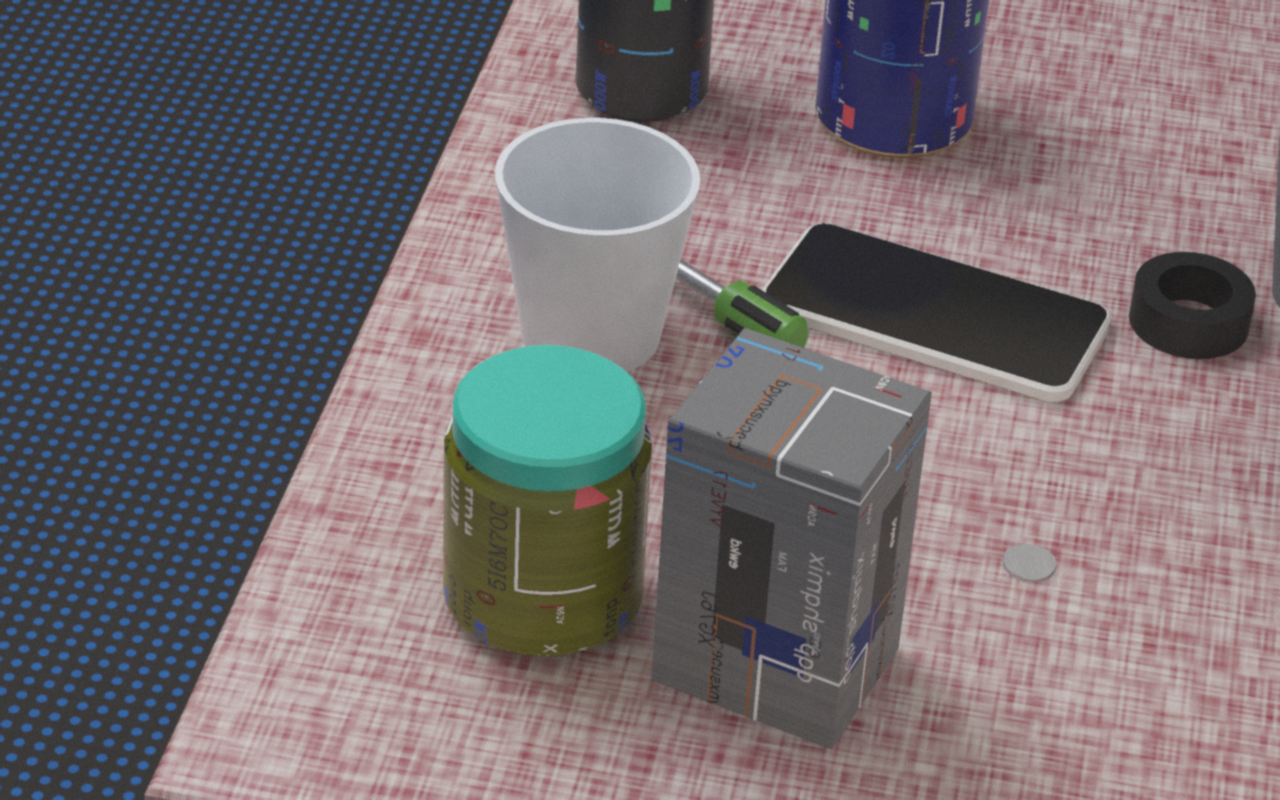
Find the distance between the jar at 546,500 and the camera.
1.136 metres

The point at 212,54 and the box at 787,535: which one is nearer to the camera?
the box at 787,535

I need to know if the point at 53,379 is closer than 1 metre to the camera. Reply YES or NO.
NO

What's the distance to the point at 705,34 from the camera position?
1.454 metres

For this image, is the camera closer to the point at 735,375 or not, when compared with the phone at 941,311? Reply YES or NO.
YES

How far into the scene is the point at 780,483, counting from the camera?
1.094 metres

